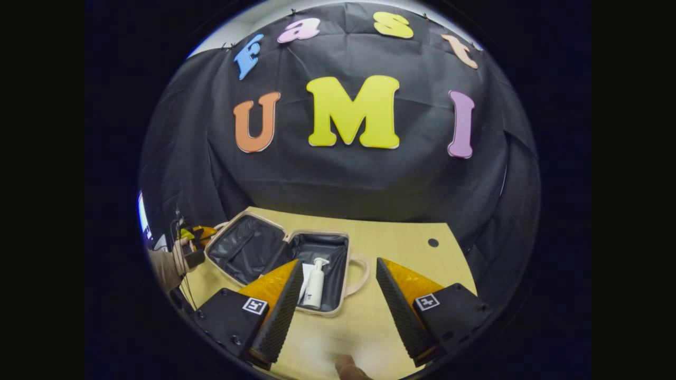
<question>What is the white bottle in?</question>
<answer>The open case</answer>
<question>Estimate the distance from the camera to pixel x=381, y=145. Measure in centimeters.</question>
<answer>Roughly 61.2 centimetres.</answer>
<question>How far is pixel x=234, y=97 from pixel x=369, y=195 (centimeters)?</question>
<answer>Roughly 92.8 centimetres.</answer>
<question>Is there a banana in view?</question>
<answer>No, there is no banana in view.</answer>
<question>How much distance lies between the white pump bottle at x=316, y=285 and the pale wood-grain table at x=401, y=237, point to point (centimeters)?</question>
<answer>Roughly 41.8 centimetres.</answer>
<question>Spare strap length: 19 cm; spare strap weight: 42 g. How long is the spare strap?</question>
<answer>19 cm</answer>
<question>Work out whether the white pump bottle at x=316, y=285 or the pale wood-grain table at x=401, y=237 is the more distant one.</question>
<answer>The pale wood-grain table.</answer>
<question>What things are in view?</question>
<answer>Colored letters, black cloth, table, open case, pump bottle, gripper jaws</answer>
